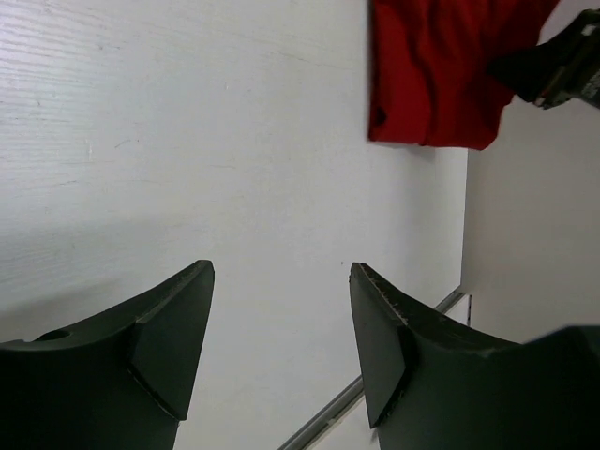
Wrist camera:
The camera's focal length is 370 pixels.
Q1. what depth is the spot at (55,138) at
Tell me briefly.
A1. The spot at (55,138) sits about 19.3 centimetres away.

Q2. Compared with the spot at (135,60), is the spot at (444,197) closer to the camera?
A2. No.

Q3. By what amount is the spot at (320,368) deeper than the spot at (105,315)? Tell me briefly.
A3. 32.6 centimetres more distance.

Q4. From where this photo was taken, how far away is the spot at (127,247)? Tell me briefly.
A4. Its depth is about 23.0 centimetres.

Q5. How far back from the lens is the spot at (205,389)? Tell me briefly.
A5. It's about 29.3 centimetres away.

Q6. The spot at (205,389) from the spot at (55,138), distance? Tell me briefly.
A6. Straight line: 21.0 centimetres.

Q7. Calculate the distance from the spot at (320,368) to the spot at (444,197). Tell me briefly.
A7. Roughly 40.4 centimetres in a straight line.

